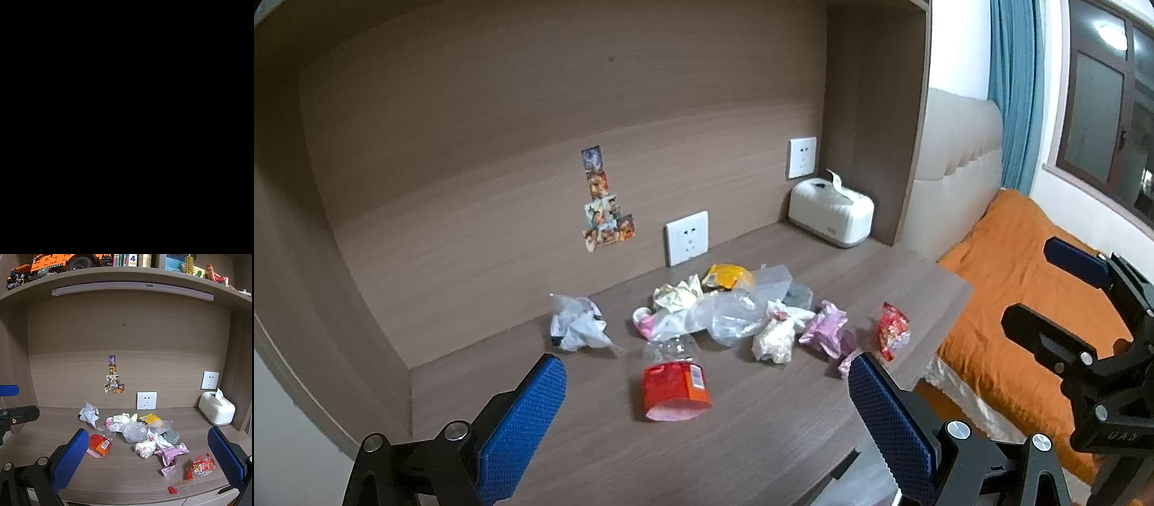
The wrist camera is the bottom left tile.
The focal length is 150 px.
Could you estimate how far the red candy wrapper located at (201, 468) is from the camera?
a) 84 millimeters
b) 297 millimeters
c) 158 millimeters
b)
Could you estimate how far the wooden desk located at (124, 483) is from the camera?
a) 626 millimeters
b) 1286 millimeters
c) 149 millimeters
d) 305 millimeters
d)
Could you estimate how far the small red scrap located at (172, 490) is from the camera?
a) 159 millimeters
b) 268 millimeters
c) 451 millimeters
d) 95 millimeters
b)
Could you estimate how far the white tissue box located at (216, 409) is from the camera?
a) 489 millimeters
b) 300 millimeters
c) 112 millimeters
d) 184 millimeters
a)
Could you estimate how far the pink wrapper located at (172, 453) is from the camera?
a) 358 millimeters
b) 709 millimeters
a)
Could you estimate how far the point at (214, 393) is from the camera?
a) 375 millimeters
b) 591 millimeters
b)
